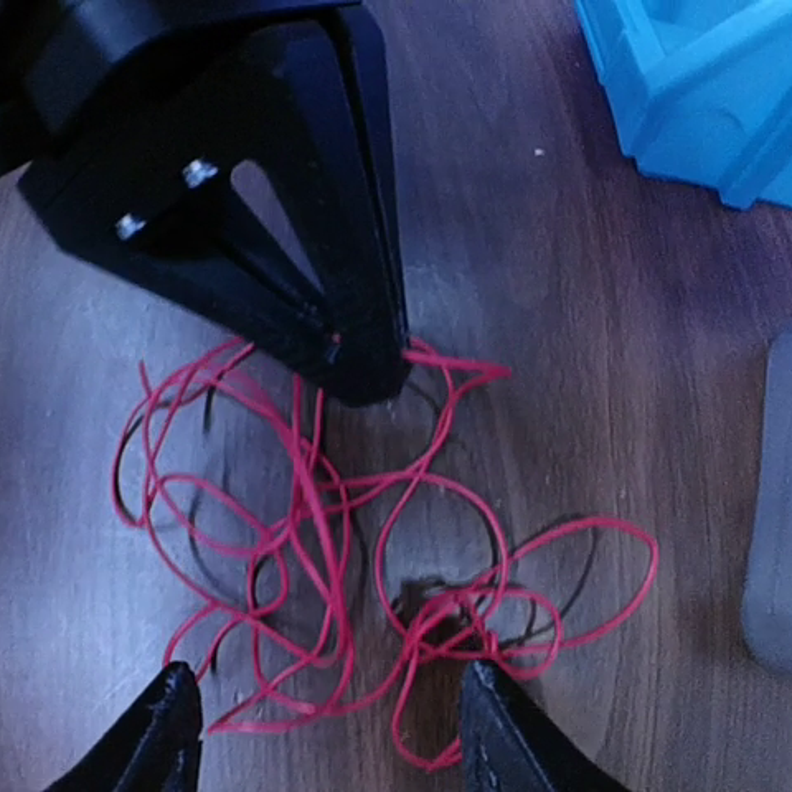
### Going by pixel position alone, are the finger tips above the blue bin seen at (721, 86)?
No.

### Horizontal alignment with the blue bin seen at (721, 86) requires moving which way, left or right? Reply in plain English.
My answer: right.

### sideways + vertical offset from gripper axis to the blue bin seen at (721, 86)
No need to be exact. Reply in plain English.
Go 14 centimeters to the right and 13 centimeters up.

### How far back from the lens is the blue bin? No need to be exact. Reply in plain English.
Its depth is about 14 centimeters.

